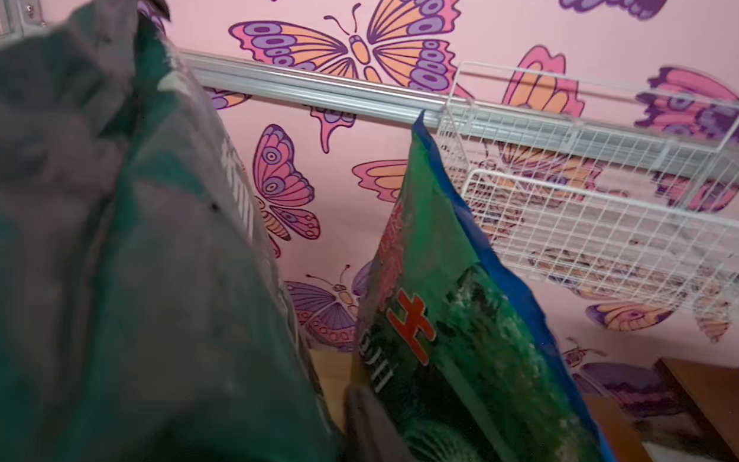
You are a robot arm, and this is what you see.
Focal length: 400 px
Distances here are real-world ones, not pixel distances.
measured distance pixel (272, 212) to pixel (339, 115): 16.3 cm
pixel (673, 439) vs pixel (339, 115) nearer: pixel (339, 115)
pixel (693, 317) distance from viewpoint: 63.0 cm
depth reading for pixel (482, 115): 42.6 cm
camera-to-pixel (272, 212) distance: 54.3 cm
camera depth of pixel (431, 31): 41.8 cm
